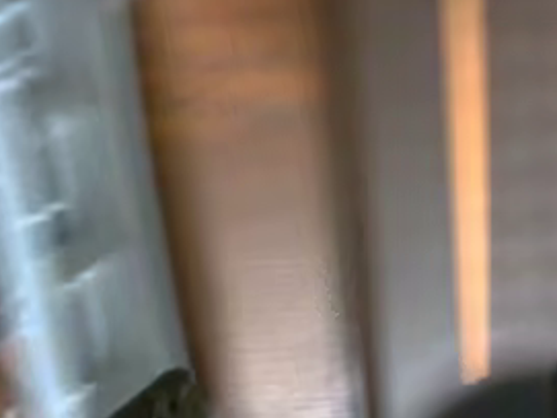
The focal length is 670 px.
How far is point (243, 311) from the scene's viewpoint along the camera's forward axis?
0.253m

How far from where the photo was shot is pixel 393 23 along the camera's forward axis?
0.744 feet

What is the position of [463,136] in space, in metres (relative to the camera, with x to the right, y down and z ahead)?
(0.066, -0.026, 0.231)

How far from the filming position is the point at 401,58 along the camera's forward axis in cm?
22.9

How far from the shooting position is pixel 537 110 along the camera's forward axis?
0.745ft

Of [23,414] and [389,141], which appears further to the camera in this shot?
[23,414]

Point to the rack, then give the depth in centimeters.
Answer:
[11, 163], 14.5 centimeters

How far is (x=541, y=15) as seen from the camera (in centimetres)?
22.1

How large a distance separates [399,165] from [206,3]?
0.089m

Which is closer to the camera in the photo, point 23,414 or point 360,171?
point 360,171

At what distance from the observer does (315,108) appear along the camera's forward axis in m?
0.238

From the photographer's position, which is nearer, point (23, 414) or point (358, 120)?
point (358, 120)

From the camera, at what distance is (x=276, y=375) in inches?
10.11

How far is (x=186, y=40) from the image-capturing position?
238 millimetres

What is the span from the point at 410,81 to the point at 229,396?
135 millimetres

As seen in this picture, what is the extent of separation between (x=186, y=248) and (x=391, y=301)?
0.078m

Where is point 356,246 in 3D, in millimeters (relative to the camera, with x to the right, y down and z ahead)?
(29, 13, 244)

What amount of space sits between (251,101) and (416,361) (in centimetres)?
11.3
